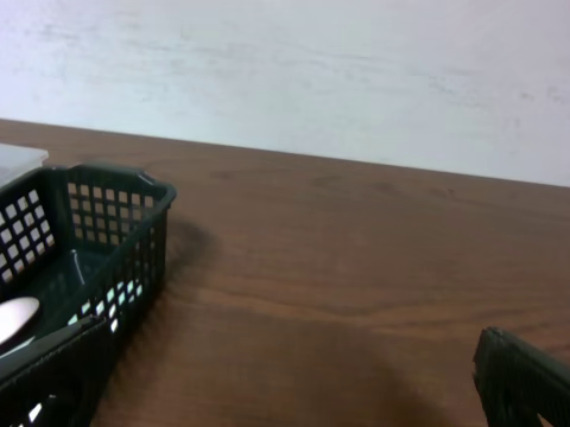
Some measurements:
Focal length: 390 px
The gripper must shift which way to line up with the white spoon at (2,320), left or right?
Left
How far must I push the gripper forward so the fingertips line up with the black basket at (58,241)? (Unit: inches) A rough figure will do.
9 inches
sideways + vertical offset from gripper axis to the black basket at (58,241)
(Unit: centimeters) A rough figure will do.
Left: 21 centimeters, then down: 10 centimeters
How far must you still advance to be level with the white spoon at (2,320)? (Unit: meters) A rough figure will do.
0.15 meters
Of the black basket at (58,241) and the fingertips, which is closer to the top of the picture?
The black basket at (58,241)
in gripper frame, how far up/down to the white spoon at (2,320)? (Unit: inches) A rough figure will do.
Down: 5 inches
